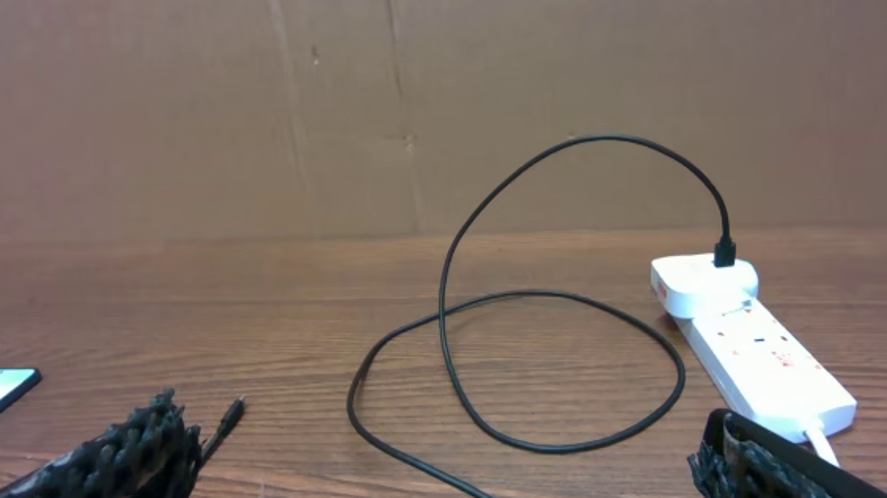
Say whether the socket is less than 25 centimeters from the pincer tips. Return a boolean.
false
